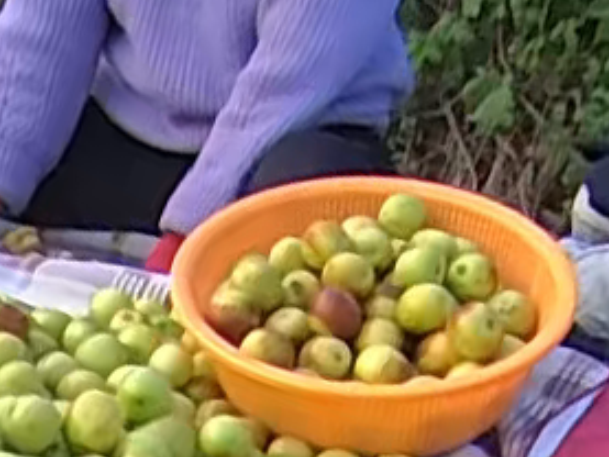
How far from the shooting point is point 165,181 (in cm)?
138.2

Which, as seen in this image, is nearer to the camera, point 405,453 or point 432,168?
point 405,453

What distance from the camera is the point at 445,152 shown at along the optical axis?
231.8cm

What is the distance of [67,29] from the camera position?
1.379m

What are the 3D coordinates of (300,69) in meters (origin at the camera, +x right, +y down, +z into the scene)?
(-0.004, -0.159, 1.260)

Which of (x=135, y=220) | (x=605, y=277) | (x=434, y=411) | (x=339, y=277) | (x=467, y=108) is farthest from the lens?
(x=467, y=108)

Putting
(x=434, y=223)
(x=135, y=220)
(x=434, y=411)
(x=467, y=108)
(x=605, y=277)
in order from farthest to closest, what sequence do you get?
(x=467, y=108)
(x=605, y=277)
(x=135, y=220)
(x=434, y=223)
(x=434, y=411)

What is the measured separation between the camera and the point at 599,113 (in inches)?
85.45

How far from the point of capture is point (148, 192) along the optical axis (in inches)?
55.33

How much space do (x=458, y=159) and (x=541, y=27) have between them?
28.7 centimetres

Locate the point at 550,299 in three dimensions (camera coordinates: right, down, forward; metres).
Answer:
(0.166, 0.048, 0.829)

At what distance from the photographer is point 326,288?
78.6 centimetres

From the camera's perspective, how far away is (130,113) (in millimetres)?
1376

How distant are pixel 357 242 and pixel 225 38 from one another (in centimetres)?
50.7

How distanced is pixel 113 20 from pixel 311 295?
0.666 metres

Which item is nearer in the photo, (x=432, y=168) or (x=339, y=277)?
(x=339, y=277)

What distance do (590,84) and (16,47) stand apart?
1.180 meters

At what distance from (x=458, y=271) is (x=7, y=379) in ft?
1.018

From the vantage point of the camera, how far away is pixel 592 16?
85.16 inches

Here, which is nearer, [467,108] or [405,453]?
[405,453]

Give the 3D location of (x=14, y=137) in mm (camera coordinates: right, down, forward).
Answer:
(-302, -94, 1325)

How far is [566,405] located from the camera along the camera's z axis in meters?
0.840

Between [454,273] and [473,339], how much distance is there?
0.079m
